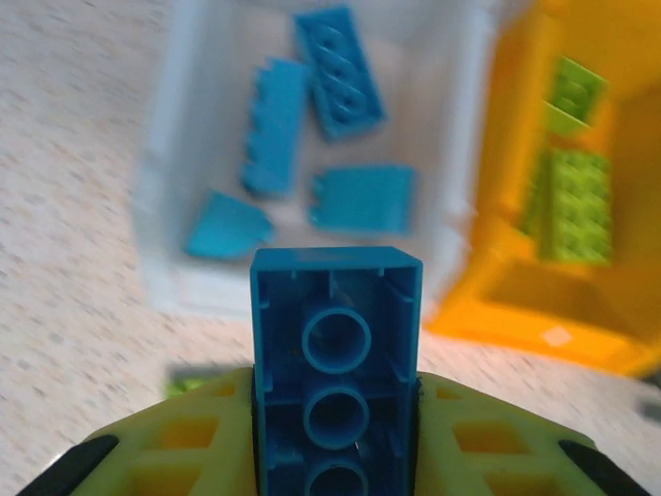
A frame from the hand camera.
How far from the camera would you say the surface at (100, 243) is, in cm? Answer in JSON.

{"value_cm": 20.4}

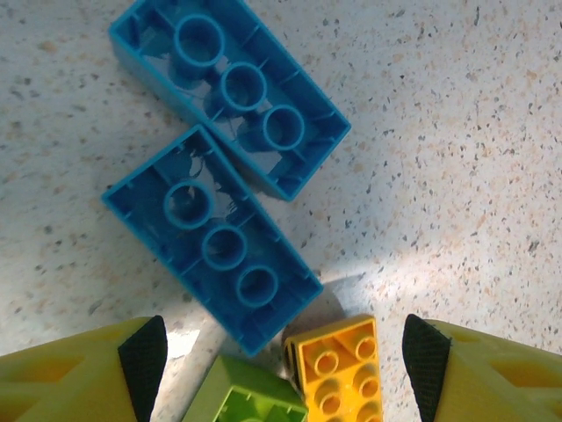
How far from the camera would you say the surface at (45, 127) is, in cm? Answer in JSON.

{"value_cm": 9.7}

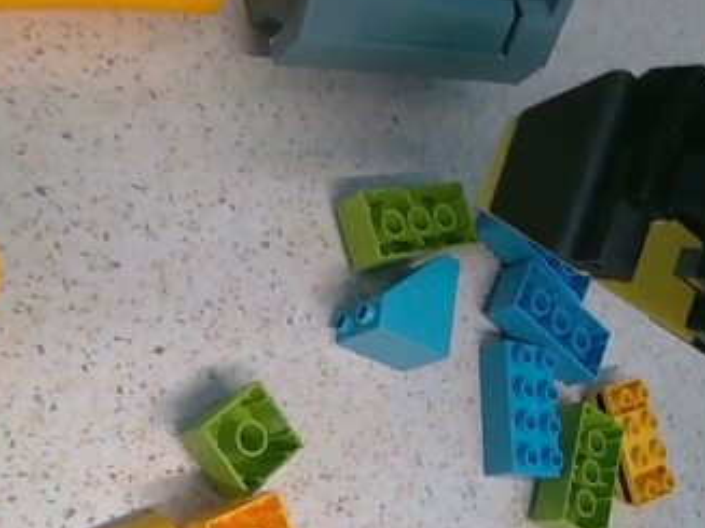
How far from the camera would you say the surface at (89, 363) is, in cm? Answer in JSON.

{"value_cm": 30.0}

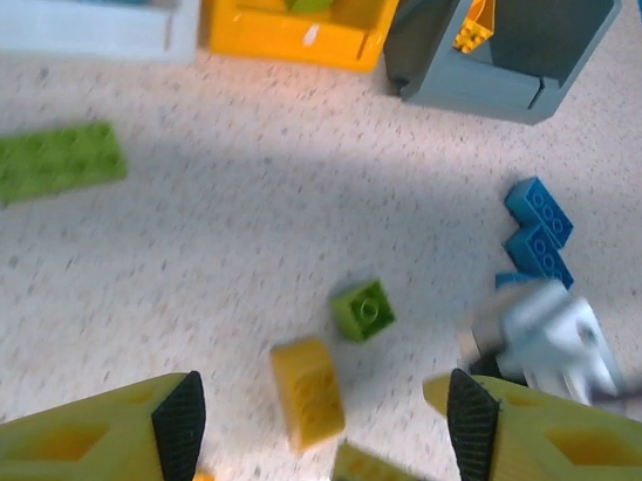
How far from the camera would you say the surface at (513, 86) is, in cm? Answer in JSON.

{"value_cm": 35.6}

